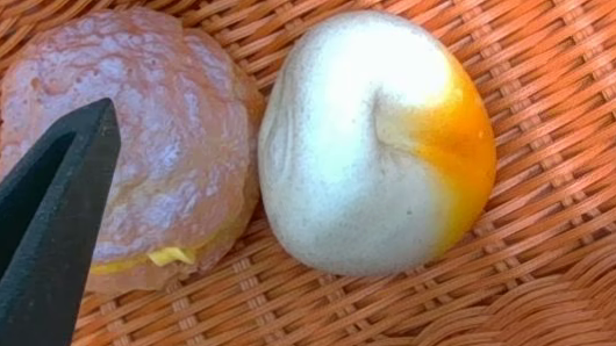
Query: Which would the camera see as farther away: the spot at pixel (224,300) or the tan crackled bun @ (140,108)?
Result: the spot at pixel (224,300)
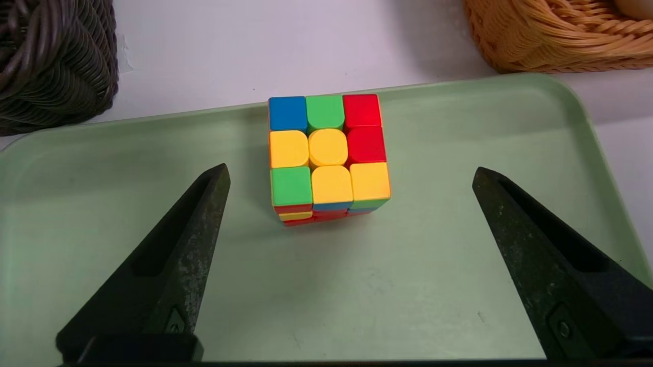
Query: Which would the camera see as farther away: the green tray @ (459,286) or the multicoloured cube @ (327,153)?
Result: the green tray
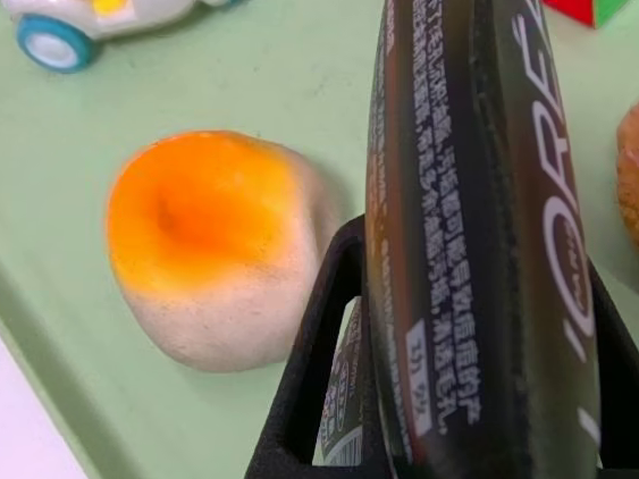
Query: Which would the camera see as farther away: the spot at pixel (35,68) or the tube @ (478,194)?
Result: the spot at pixel (35,68)
